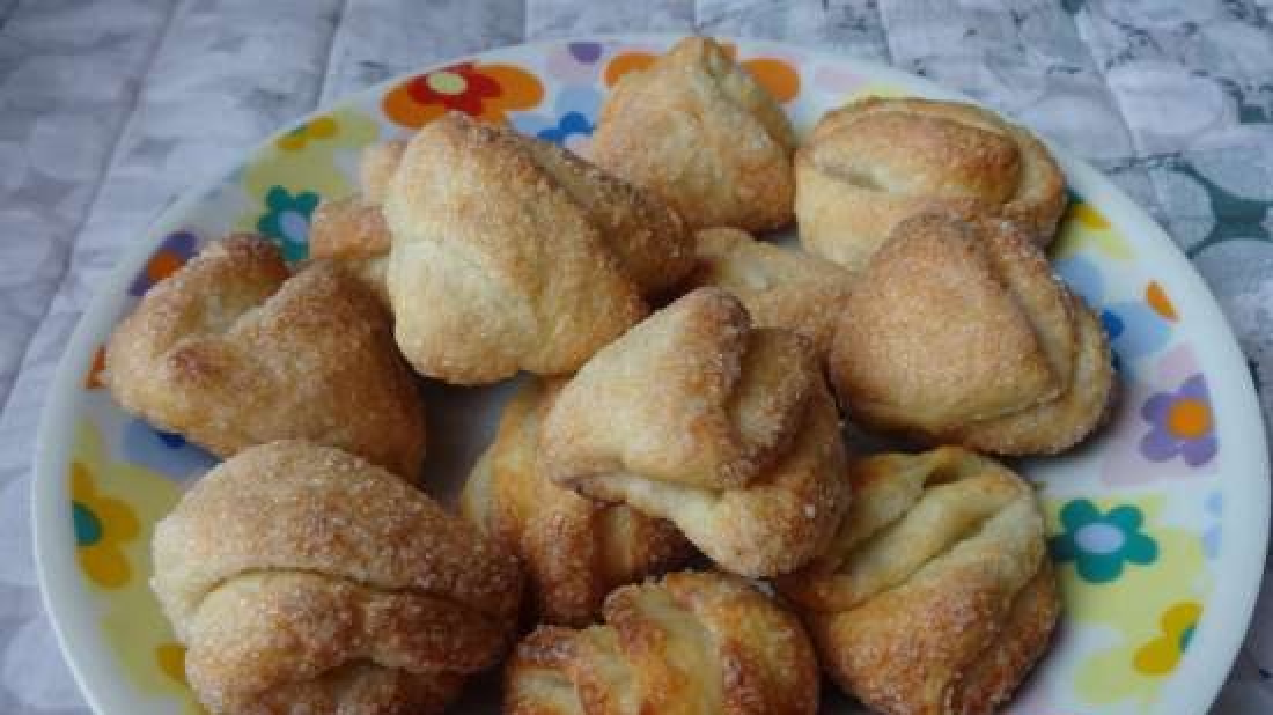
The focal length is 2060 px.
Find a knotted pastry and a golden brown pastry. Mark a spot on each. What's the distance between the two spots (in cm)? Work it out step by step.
Knotted pastry: at (327, 586), depth ≈ 37.1 cm
Golden brown pastry: at (267, 359), depth ≈ 41.7 cm
Difference in the image plane ≈ 4.5 cm
Depth difference = 41.7 - 37.1 = 4.6 cm
Distance = √(difference in the image plane² + depth difference²) = √(4.5² + 4.6²) = 6.4 cm
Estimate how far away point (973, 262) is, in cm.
42.4
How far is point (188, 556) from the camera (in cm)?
37.8
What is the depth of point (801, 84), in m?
0.524
